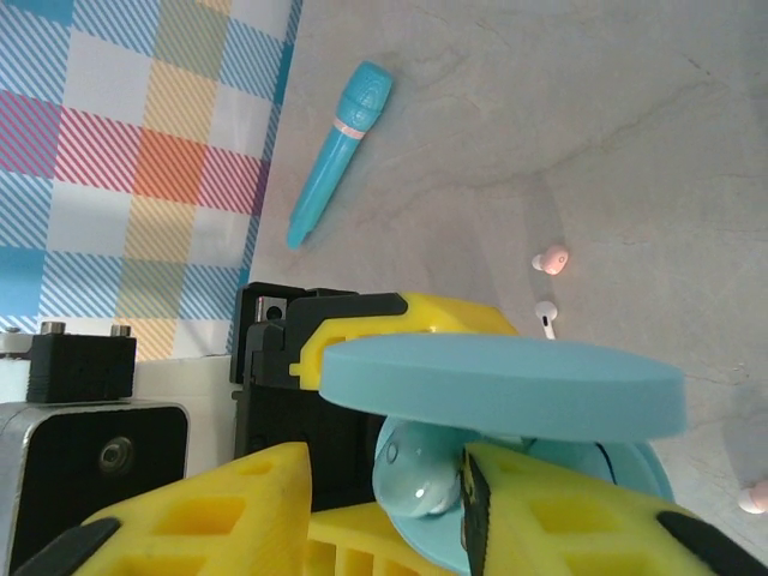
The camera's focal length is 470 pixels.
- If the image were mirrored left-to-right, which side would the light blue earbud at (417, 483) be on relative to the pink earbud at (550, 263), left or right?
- Right
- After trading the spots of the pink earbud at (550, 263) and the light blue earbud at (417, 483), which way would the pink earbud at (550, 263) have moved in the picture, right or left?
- Left
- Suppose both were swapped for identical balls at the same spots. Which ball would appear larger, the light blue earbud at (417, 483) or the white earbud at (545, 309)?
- The light blue earbud
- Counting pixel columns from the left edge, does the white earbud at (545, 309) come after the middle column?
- Yes
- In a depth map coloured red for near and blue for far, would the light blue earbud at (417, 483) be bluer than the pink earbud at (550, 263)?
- No
